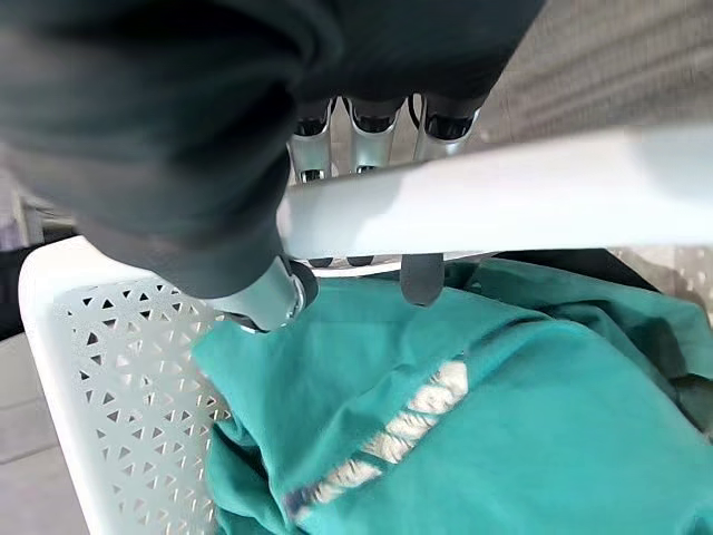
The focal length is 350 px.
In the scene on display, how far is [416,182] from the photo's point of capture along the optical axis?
74 mm

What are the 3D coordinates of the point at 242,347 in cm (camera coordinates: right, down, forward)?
(-5.1, 3.3, 18.1)

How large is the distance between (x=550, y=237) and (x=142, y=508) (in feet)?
0.68

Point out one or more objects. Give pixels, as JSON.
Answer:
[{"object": "bar", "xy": [501, 206]}]

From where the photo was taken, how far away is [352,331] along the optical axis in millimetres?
172

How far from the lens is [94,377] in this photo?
15.0 centimetres

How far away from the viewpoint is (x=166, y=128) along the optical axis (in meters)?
0.04

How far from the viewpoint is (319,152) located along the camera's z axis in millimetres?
128

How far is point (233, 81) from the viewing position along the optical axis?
1.65 inches

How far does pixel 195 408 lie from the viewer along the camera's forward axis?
0.630 feet

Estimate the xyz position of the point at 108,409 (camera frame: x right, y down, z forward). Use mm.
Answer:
(-103, 56, 156)

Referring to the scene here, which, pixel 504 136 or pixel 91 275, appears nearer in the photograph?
pixel 91 275

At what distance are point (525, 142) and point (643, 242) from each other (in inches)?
1.13

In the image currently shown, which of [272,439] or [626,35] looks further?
[626,35]

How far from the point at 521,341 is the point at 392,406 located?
63 millimetres

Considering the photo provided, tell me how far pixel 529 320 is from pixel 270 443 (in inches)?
5.16

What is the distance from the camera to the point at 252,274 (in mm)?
73

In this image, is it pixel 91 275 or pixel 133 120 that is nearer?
pixel 133 120
